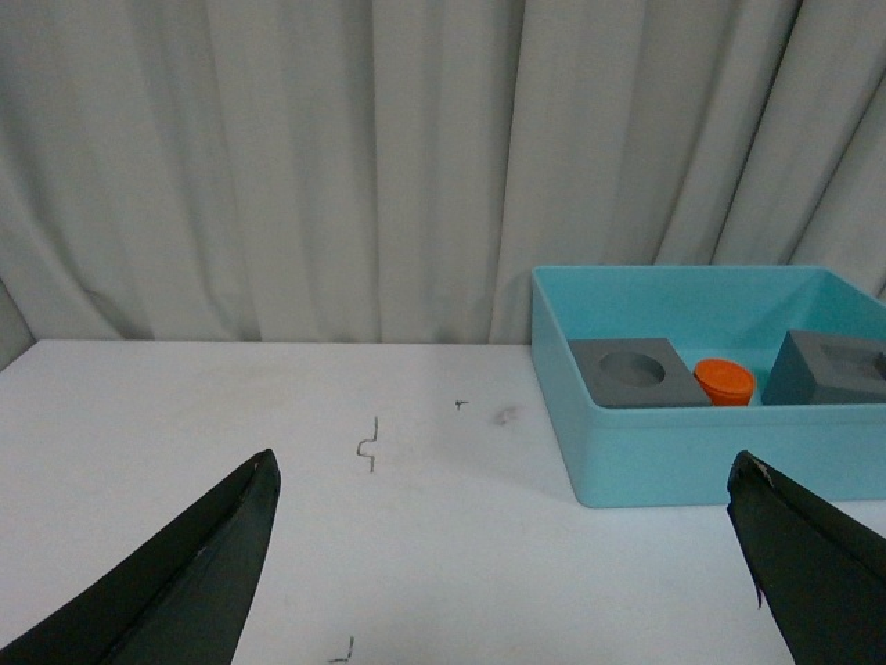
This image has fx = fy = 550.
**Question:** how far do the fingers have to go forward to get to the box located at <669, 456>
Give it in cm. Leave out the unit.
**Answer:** 21.5

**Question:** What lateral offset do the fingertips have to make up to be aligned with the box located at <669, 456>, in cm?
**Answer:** right: 15.0

